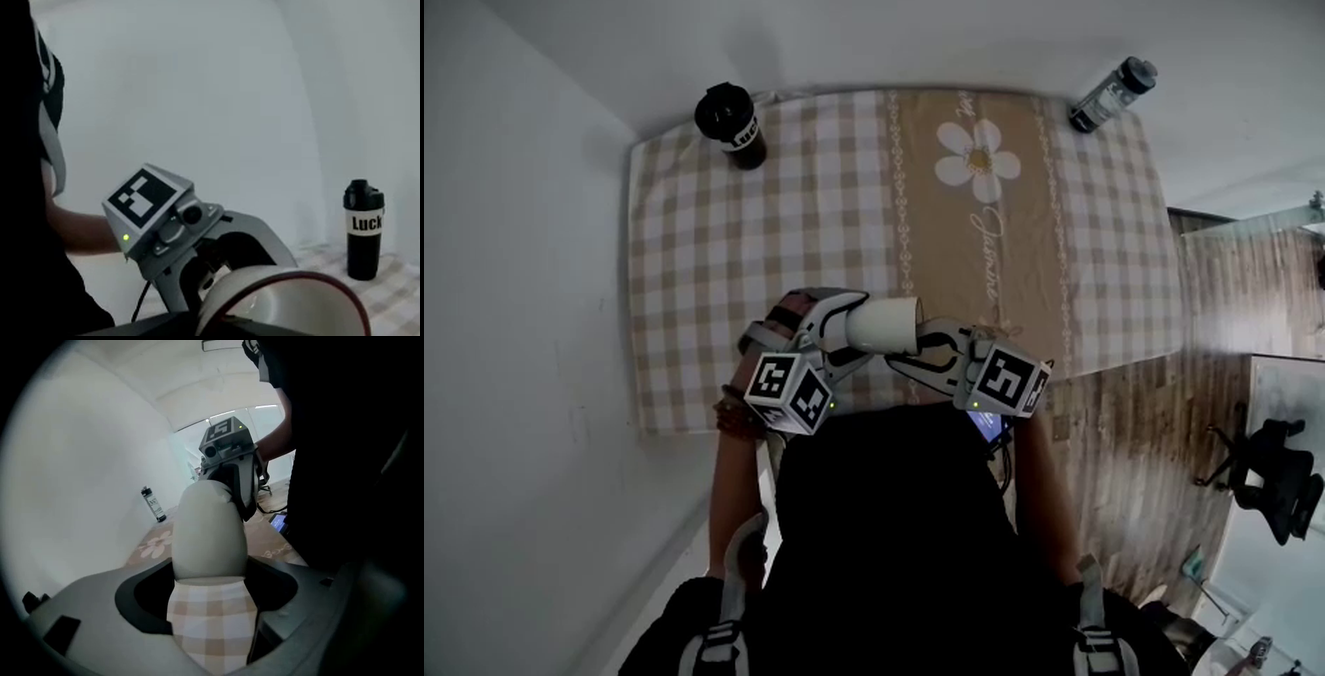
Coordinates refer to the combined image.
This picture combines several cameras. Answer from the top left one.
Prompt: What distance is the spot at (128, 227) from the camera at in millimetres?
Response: 160 mm or so.

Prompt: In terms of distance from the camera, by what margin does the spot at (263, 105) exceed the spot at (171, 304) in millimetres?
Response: The spot at (263, 105) sits 557 mm further back.

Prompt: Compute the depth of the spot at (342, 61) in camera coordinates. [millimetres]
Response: Roughly 530 mm.

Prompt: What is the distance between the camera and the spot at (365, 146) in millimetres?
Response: Its depth is about 489 mm.

